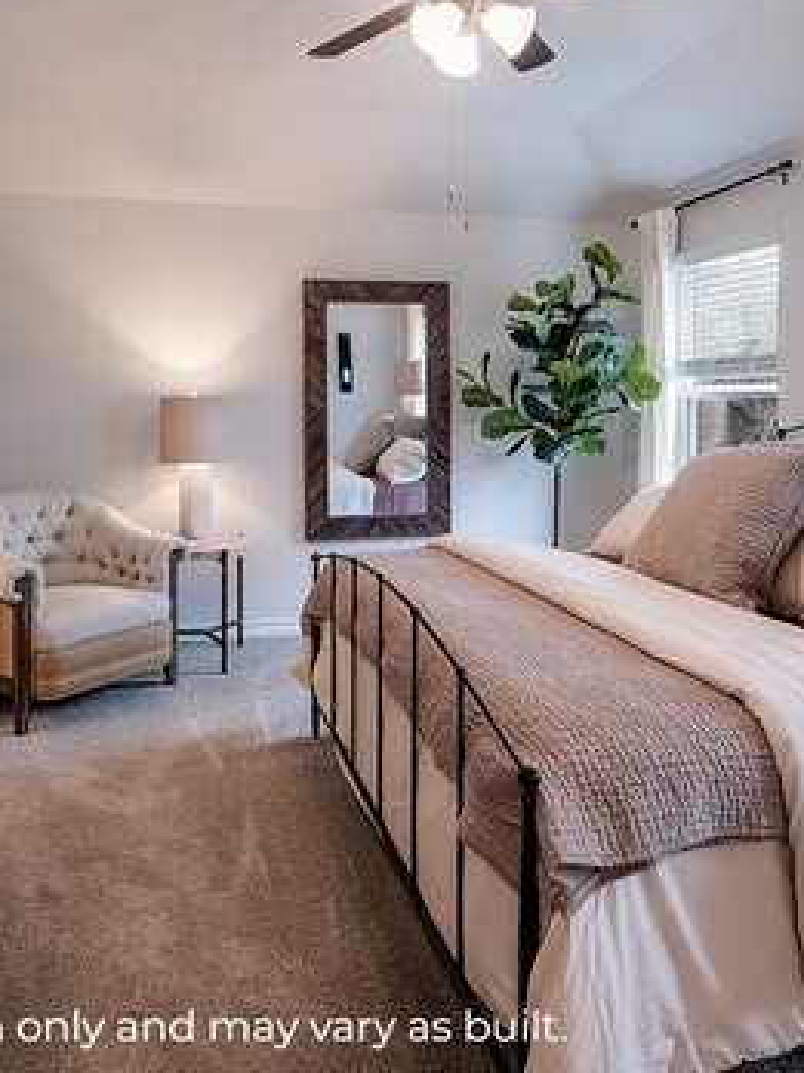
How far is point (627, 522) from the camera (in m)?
3.285
